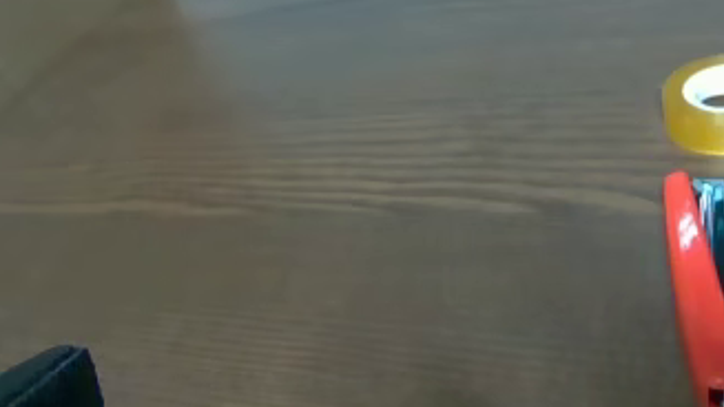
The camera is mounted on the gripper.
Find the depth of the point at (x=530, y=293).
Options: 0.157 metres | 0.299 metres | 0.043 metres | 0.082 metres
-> 0.299 metres
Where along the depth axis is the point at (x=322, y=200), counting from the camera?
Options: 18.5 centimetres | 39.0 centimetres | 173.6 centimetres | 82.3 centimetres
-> 39.0 centimetres
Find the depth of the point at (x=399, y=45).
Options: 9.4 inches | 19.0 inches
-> 19.0 inches
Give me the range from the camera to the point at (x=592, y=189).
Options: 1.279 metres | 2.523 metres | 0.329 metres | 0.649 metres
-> 0.329 metres
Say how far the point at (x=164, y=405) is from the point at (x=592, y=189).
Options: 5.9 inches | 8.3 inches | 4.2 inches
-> 8.3 inches
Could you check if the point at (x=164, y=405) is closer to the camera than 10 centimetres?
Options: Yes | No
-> No
